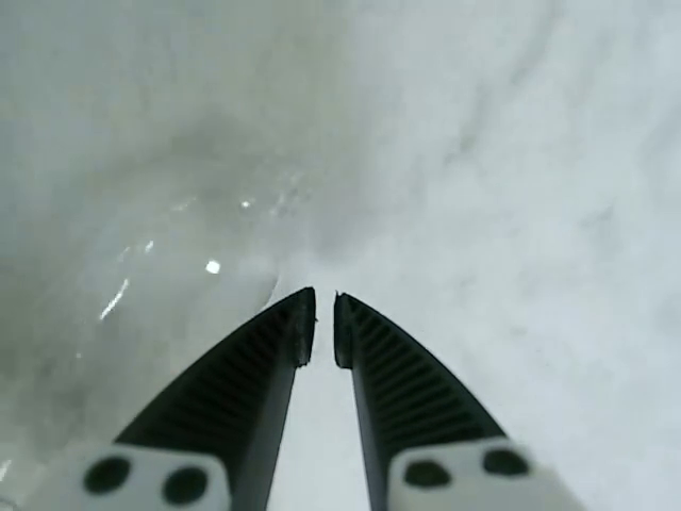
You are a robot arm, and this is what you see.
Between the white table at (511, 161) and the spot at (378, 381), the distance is 74 mm.
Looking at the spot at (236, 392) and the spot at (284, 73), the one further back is the spot at (284, 73).
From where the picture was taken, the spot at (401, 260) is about 143 mm away.
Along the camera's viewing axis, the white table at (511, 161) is 135 mm out.
